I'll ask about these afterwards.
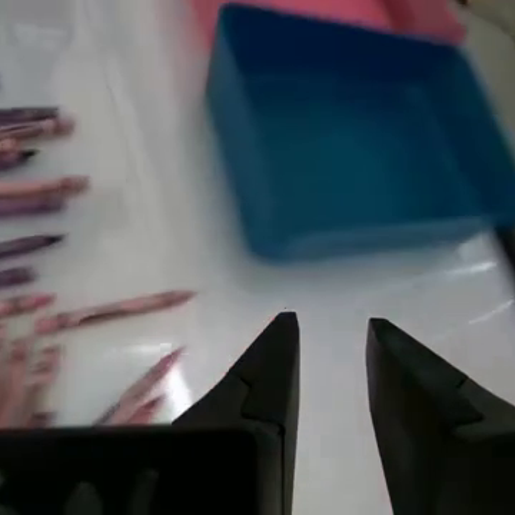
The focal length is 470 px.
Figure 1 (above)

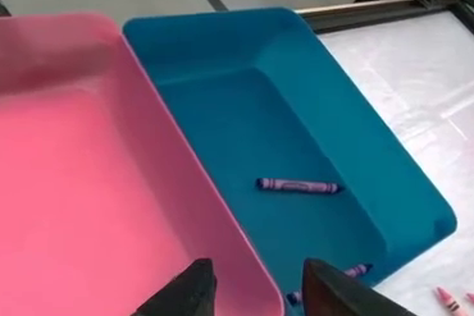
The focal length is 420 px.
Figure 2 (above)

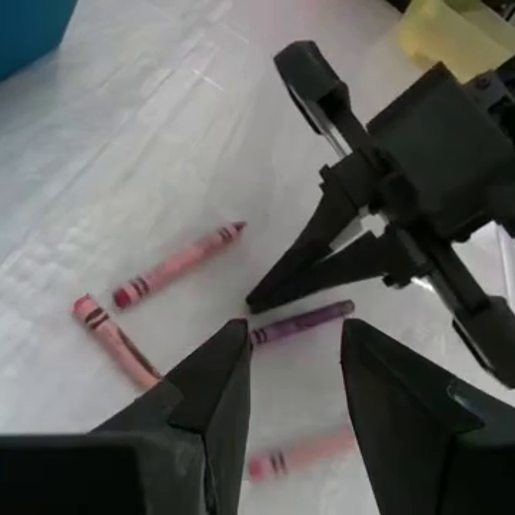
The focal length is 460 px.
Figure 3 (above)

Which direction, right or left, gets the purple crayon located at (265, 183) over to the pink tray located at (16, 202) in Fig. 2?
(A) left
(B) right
A
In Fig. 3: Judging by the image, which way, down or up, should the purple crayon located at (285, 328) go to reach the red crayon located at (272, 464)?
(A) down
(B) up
A
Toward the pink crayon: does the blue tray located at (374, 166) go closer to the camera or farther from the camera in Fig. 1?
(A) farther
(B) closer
B
